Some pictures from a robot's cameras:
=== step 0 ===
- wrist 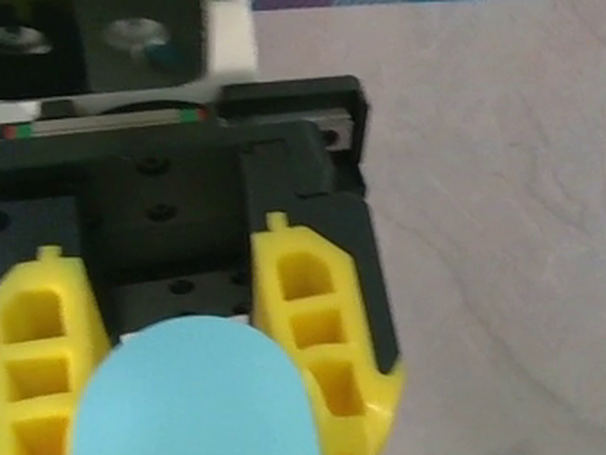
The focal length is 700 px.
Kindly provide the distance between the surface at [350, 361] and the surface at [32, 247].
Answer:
6.5 cm
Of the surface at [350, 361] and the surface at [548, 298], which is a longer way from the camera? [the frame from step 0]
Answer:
the surface at [548, 298]
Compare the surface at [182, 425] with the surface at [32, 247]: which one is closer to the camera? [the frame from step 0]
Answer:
the surface at [182, 425]
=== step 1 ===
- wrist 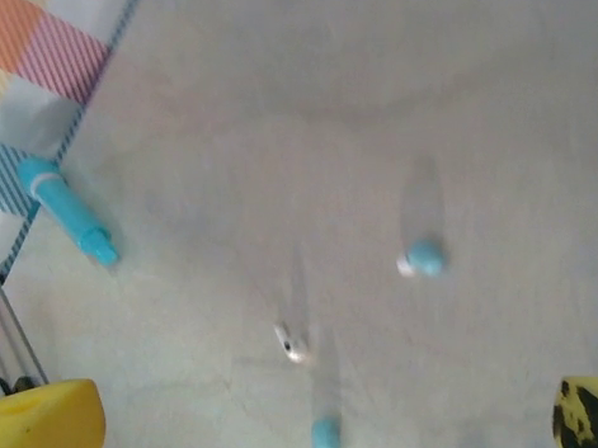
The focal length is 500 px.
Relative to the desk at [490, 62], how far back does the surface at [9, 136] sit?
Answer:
35.5 cm
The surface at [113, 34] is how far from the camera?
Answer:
67.8 cm
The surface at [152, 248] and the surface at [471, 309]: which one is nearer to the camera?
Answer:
the surface at [471, 309]
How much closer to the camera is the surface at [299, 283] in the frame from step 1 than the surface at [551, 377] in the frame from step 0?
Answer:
9.5 cm
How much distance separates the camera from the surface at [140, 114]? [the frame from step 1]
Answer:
54.4 cm
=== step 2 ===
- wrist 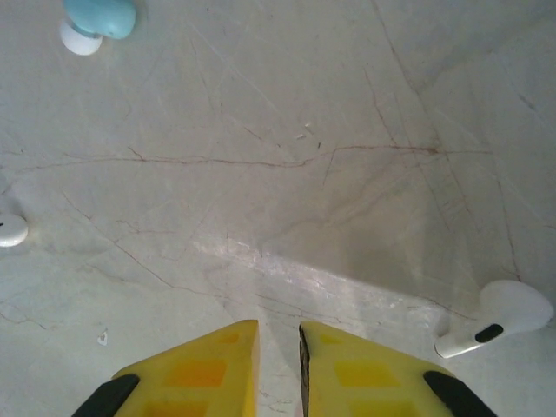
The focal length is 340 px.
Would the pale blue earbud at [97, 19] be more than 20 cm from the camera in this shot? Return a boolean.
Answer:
false
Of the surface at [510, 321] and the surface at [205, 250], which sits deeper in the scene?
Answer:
the surface at [205, 250]
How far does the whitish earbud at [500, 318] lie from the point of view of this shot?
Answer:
9.9 cm
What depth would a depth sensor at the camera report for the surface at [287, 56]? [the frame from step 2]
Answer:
9.8 cm
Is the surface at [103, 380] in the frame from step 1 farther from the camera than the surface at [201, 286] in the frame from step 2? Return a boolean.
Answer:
true
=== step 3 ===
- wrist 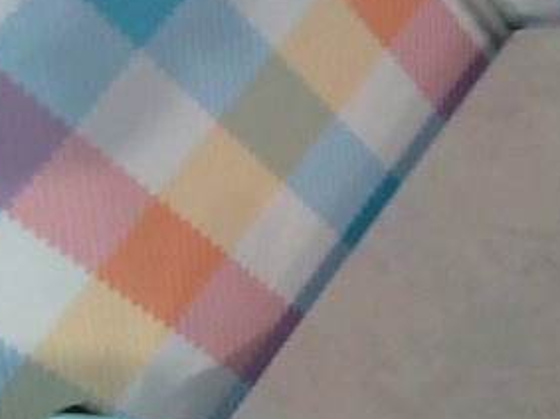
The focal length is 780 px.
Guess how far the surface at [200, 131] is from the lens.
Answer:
73.0 cm
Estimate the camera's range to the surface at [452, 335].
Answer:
56.6 cm
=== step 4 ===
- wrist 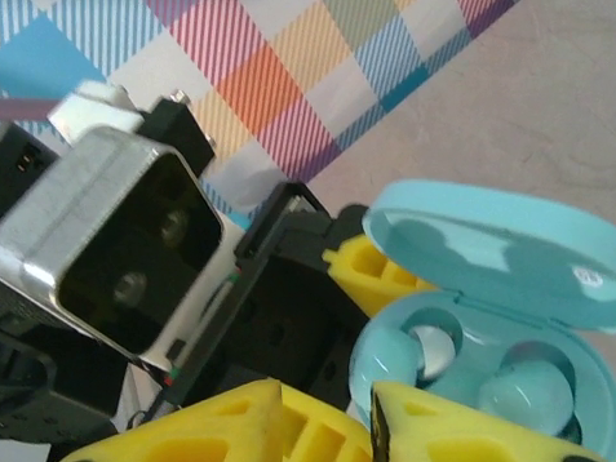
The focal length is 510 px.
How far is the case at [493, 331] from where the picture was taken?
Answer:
11.8 cm
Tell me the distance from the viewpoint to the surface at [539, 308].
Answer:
11.3 cm
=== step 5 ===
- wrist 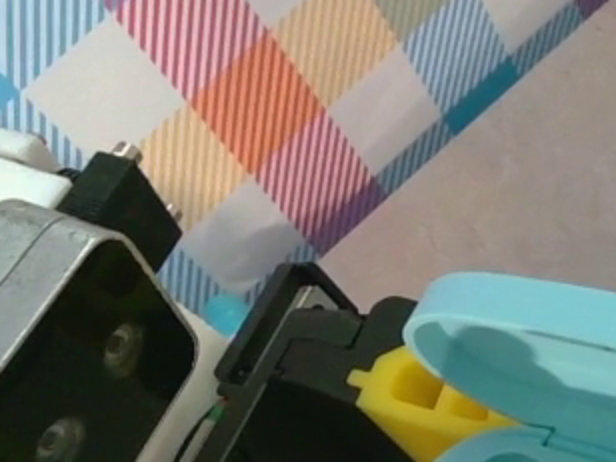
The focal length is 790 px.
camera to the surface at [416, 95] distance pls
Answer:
72.9 cm
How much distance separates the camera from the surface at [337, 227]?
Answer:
74.8 cm
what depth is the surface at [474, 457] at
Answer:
12.6 cm
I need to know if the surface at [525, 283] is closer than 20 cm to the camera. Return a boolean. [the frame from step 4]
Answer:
true
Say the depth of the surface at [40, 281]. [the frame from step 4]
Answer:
10.0 cm
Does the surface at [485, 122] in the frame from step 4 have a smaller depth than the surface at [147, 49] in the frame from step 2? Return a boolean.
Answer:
false
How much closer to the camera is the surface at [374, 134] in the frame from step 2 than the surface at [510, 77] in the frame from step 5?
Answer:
66.9 cm
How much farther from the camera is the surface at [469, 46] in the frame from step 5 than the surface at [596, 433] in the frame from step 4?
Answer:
62.8 cm
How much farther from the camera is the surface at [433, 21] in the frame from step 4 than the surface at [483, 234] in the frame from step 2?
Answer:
61.6 cm
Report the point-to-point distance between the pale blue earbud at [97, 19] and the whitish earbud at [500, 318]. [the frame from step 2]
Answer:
14.8 cm
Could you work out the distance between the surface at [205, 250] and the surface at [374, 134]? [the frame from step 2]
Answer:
7.1 cm
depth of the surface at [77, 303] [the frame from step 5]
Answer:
11.4 cm
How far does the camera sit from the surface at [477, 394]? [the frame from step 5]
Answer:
12.8 cm
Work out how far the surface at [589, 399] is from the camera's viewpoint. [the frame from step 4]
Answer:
10.5 cm
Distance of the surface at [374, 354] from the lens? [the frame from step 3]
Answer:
61.7 cm
